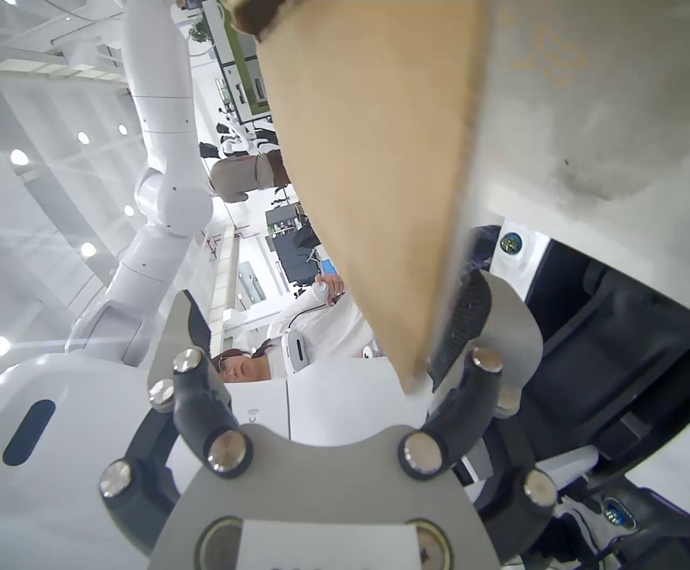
**Question:** Find which of point column 247, row 224 and point column 384, row 392 lies farther from the camera. Reply in plain English.
**Answer:** Comparing point column 247, row 224 with point column 384, row 392, the object at greater depth is point column 247, row 224.

**Question:** Depth to point column 126, row 283, please. Reply in plain English.
**Answer:** The scene depth at point column 126, row 283 is 41.6 cm.

**Question:** Please give distance of point column 202, row 406 from point column 384, row 392. Reply in plain English.
**Answer:** Point column 384, row 392 lies at a distance from point column 202, row 406 of about 30.3 cm.

